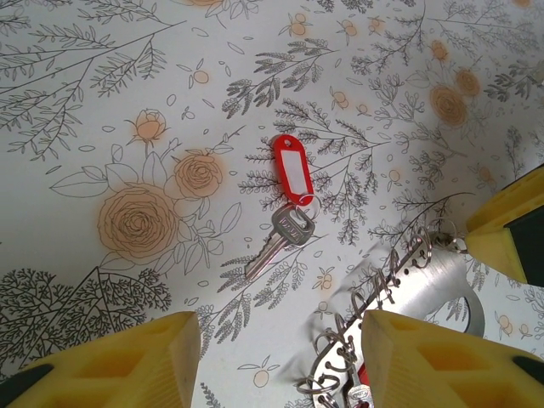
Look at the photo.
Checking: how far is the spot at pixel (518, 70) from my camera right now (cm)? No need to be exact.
Around 33 cm.
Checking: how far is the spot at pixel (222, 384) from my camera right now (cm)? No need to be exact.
Around 17 cm.
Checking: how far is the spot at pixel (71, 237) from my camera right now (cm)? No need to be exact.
Around 16 cm.
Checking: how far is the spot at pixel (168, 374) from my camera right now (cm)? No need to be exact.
Around 7 cm.
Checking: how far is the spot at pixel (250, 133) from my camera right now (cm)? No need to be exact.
Around 21 cm.
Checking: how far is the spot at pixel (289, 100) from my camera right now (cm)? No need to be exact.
Around 23 cm.
